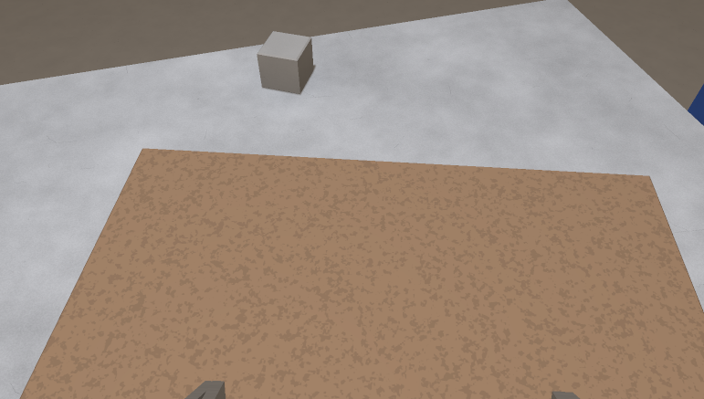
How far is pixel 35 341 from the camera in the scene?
247mm

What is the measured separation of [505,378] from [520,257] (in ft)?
0.132

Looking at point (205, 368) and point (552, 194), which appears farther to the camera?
point (552, 194)

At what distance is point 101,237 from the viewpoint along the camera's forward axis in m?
0.170

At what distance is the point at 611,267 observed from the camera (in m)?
0.163

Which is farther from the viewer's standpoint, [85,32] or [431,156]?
[85,32]

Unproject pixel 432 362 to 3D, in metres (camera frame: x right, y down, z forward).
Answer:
(0.022, 0.044, 0.143)

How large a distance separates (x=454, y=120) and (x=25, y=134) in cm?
27.7

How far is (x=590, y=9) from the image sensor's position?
1.754 metres

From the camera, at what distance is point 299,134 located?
340 mm

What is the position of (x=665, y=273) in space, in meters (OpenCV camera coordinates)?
(0.095, 0.022, 0.161)

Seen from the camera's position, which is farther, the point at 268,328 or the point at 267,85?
the point at 267,85

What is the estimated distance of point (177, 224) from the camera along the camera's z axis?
174mm

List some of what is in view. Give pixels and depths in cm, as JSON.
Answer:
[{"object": "cube", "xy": [286, 62], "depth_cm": 34.9}]

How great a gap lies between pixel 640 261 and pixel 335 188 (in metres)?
0.099

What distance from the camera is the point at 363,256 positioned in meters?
0.166

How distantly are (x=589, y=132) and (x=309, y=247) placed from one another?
0.808 ft

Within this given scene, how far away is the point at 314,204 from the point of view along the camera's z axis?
0.180 m
